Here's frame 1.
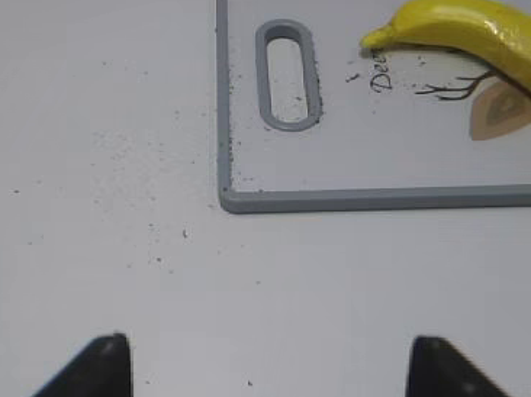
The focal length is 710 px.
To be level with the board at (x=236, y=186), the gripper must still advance 29.7 centimeters.
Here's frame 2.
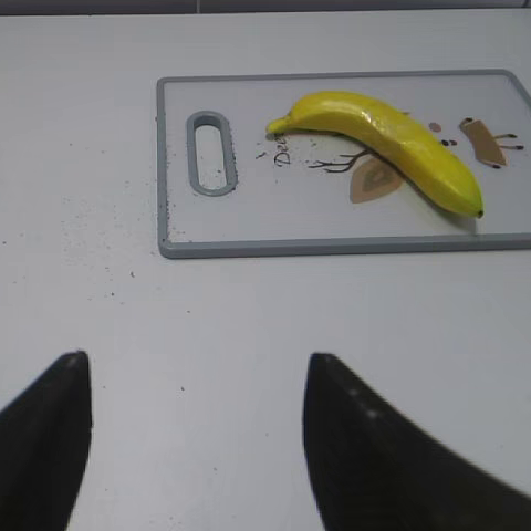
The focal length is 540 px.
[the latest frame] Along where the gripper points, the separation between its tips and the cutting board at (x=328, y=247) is 28.6 centimeters.
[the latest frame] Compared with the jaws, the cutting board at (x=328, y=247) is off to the right.
